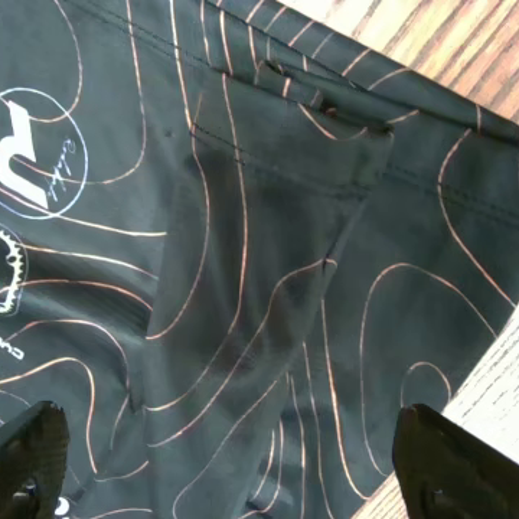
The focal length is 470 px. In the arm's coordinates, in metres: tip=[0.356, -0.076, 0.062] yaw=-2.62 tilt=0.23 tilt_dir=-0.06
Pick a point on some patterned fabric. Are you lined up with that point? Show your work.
Patterned fabric: at (144, 214)
Where the gripper would land: (269, 301)
Error right in the picture ≈ -0.044 m
Error up in the picture ≈ 0.028 m
Picture right, in the arm's axes = (cos(yaw), sin(yaw)) = (cos(-2.62), sin(-2.62)) = (-0.867, -0.498)
Picture up, in the arm's axes = (-sin(yaw), cos(yaw)) = (0.498, -0.867)
Move = error right * picture right + error up * picture up = -0.044 * (-0.867, -0.498) + 0.028 * (0.498, -0.867) = (0.052, -0.002) m
Goal = tip + move = (0.356, -0.076) + (0.052, -0.002) = (0.408, -0.078) m
Distance to move = sqrt(0.052^2 + (-0.002)^2) = 0.052 m
Lined up (within 0.02 m)? 0.052 >= 0.02, so no
